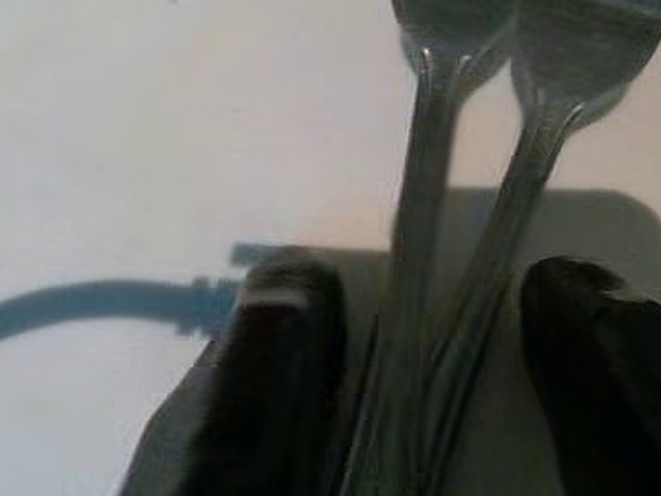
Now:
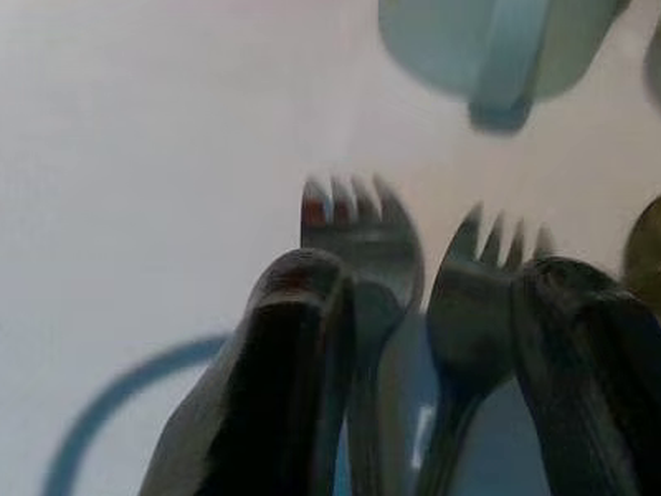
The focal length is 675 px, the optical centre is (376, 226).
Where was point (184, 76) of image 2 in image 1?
out of view
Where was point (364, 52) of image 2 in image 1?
out of view
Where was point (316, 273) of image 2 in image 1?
on the gripper
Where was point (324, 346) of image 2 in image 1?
on the gripper
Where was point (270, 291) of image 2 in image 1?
on the gripper
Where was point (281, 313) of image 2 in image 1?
on the gripper
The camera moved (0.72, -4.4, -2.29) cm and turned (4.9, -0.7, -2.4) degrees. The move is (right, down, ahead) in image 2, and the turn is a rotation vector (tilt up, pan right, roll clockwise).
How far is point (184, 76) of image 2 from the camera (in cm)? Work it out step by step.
In image 1: out of view, so can't triangulate
Depth by eye ≈ 21.1 cm
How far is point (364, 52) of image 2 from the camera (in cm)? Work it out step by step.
In image 1: out of view, so can't triangulate
Depth by eye ≈ 22.6 cm
